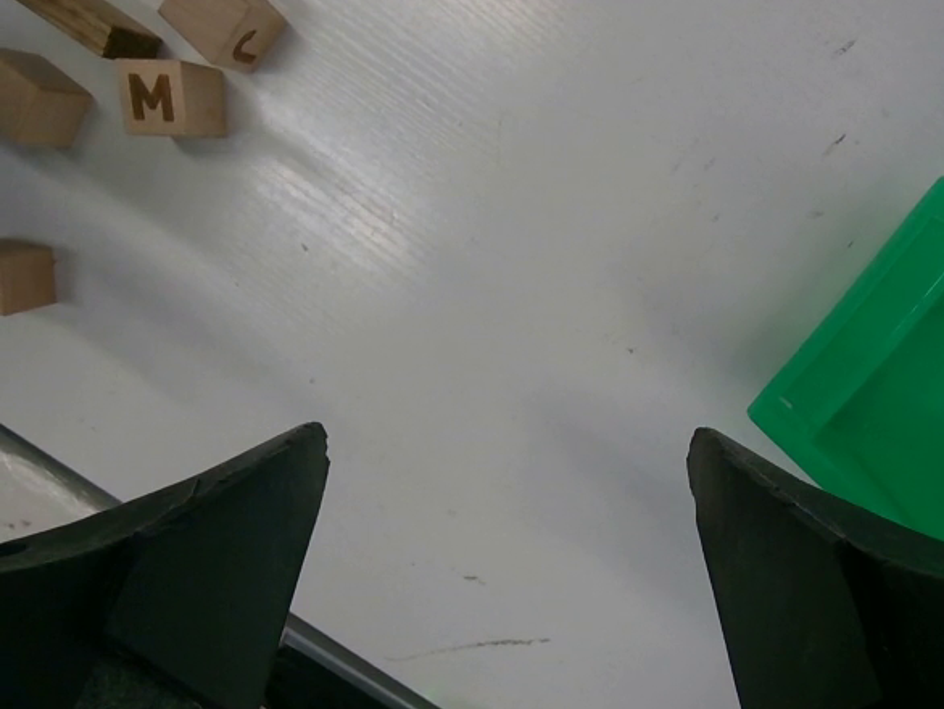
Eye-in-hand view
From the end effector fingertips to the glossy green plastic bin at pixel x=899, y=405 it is 0.227 metres.
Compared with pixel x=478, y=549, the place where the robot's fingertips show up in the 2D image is higher.
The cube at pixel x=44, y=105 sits 0.274 metres from the camera.
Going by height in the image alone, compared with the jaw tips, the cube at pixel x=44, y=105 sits higher.
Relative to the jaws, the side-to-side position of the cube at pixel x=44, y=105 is 0.208 metres left.
